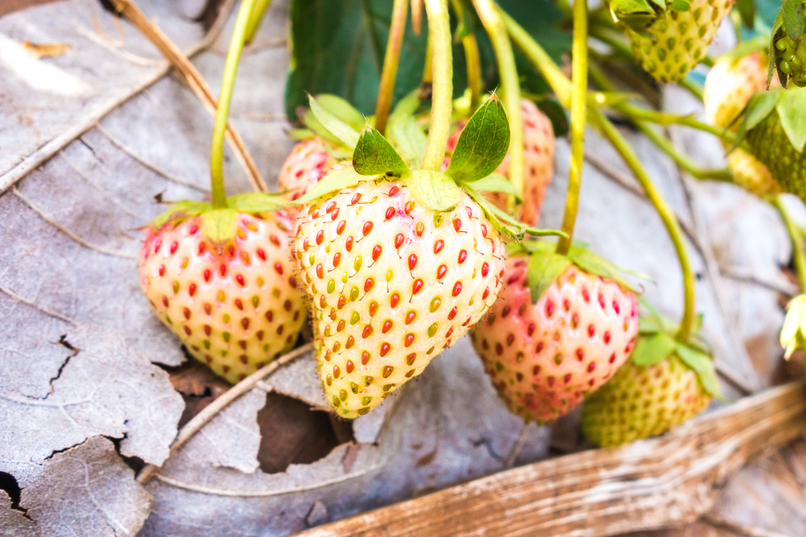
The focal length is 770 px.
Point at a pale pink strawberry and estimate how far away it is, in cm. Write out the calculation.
Location: (390, 285)
Edges: (329, 401), (461, 193)
Size in pixels = sqrt((461 - 329)^2 + (401 - 193)^2) = 246 px
Actual size ≈ 3.4 cm
Distance = focal length * actual size / size in pixels = 770 * 3.4 / 246 = 10.6 cm
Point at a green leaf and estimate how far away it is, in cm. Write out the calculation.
Location: (481, 143)
Edges: (461, 182), (501, 104)
Size in pixels = sqrt((501 - 461)^2 + (182 - 104)^2) = 88 px
Actual size ≈ 1.2 cm
Distance = focal length * actual size / size in pixels = 770 * 1.2 / 88 = 10.5 cm
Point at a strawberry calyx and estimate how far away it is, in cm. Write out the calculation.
Location: (426, 182)
Edges: (317, 119), (561, 233)
Size in pixels = sqrt((561 - 317)^2 + (233 - 119)^2) = 269 px
Actual size ≈ 3.7 cm
Distance = focal length * actual size / size in pixels = 770 * 3.7 / 269 = 10.6 cm
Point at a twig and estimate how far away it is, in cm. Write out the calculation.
Location: (221, 406)
Edges: (137, 475), (311, 343)
Size in pixels = sqrt((311 - 137)^2 + (475 - 343)^2) = 218 px
Actual size ≈ 3.5 cm
Distance = focal length * actual size / size in pixels = 770 * 3.5 / 218 = 12.4 cm
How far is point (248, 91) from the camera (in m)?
0.16
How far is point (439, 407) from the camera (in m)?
0.15
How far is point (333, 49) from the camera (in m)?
0.17
